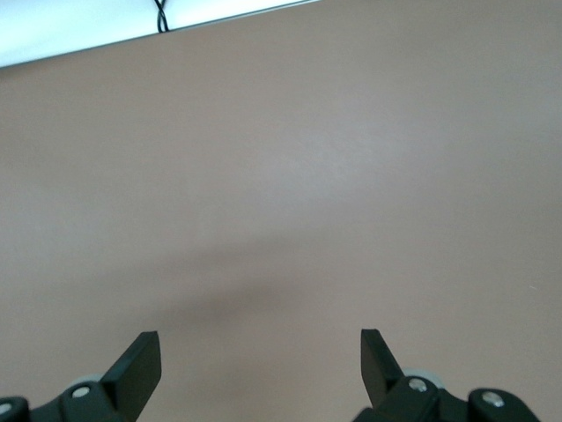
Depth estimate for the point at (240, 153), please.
Approx. 605 mm
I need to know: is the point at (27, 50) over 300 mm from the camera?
Yes
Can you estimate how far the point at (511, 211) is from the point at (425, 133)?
Approx. 207 mm
